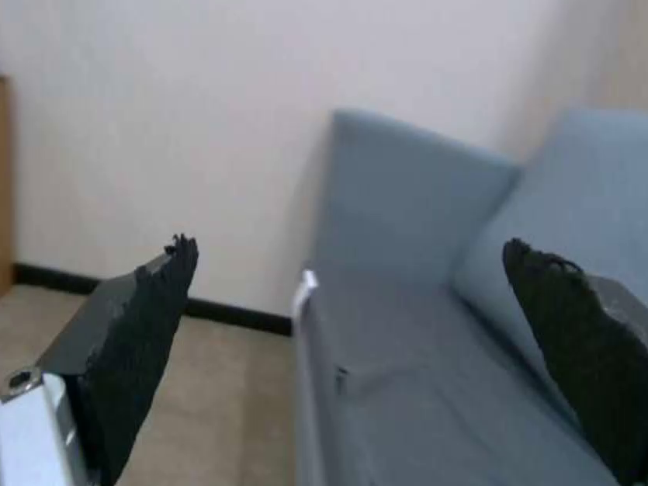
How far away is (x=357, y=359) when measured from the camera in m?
0.61

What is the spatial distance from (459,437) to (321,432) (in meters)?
0.19

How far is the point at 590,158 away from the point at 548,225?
0.14 metres

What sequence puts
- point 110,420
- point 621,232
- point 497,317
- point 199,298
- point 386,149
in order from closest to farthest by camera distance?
point 110,420
point 621,232
point 497,317
point 386,149
point 199,298

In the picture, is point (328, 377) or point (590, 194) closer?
point (328, 377)

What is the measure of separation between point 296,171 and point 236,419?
22.15 inches

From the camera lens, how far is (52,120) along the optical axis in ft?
3.39

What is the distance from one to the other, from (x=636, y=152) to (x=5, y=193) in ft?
4.93

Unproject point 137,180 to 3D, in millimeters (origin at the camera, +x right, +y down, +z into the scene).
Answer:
(-541, -136, 1097)

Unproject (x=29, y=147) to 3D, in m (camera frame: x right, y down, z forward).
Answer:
(-0.812, -0.198, 1.038)

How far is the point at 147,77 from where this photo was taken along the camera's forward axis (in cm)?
105.1

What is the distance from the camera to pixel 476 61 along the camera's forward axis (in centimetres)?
116.4

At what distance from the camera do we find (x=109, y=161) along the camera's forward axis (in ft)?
3.53

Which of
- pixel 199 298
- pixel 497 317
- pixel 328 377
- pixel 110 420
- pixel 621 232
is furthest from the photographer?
pixel 199 298

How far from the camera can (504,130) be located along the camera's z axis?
1.23 metres

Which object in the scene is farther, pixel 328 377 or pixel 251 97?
pixel 251 97

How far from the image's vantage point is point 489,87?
1.19 metres

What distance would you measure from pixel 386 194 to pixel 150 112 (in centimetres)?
68.4

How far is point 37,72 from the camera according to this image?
3.312ft

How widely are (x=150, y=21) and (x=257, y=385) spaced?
79.2 centimetres

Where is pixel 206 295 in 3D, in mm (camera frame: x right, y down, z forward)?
(-373, 125, 1194)

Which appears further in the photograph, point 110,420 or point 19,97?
point 19,97

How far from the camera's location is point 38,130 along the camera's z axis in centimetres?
103.4
